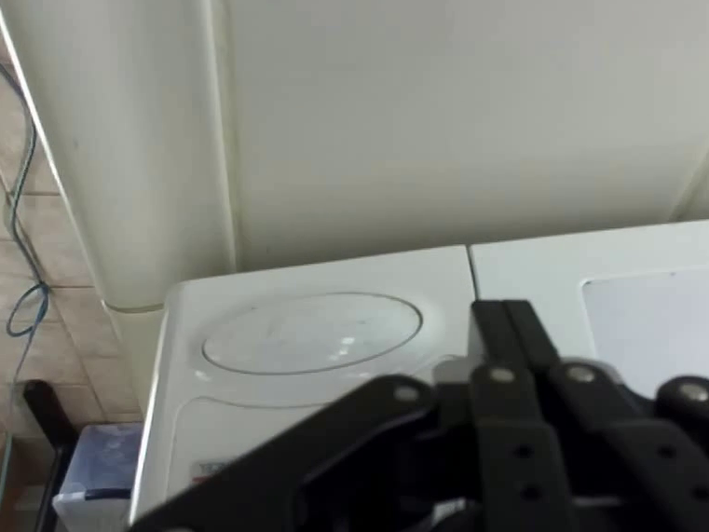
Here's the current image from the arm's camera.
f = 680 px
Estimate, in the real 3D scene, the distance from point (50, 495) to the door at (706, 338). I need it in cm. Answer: 230.0 cm
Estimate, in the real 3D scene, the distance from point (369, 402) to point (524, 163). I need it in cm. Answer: 12.6 cm
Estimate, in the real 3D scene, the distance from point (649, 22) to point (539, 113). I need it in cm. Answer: 3.7 cm
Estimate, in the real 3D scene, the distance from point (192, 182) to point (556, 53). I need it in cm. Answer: 11.4 cm
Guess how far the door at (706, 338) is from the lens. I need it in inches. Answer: 7.3 in
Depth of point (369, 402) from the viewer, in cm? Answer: 11.6 cm
